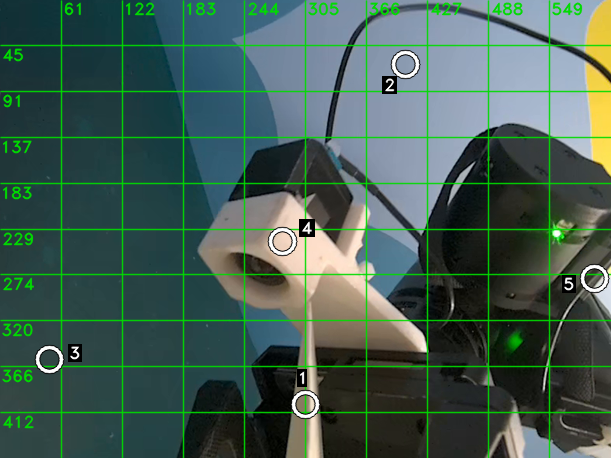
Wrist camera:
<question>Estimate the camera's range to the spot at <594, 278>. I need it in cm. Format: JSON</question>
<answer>{"estimate_cm": 23.1}</answer>
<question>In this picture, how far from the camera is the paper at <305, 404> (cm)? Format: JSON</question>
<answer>{"estimate_cm": 12.2}</answer>
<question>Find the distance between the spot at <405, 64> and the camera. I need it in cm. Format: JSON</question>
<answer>{"estimate_cm": 63.7}</answer>
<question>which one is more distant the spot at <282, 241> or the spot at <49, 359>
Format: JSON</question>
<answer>{"estimate": "spot at <49, 359>"}</answer>
